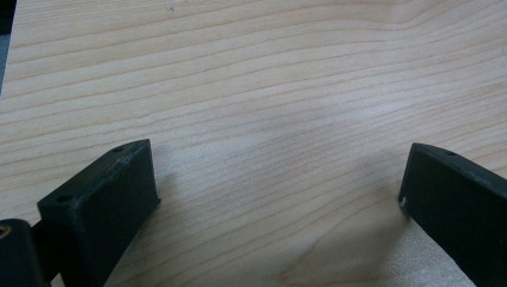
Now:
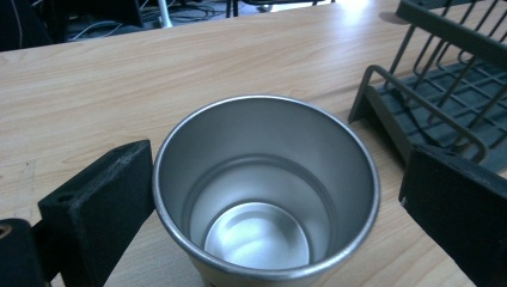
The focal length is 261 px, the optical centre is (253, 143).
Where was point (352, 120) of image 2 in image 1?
out of view
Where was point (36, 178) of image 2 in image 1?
out of view
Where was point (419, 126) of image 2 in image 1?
out of view
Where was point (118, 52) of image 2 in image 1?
out of view
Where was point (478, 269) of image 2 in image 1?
on the gripper
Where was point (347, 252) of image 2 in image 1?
moved
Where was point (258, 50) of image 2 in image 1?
out of view
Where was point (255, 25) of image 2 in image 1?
out of view
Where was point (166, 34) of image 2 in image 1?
out of view
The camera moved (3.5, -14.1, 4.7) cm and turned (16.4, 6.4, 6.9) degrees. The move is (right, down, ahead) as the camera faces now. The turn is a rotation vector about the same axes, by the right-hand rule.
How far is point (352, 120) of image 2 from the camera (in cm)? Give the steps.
In image 1: out of view, so can't triangulate
Depth: about 22.7 cm
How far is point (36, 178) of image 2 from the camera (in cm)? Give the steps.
In image 1: out of view, so can't triangulate
Depth: about 18.2 cm
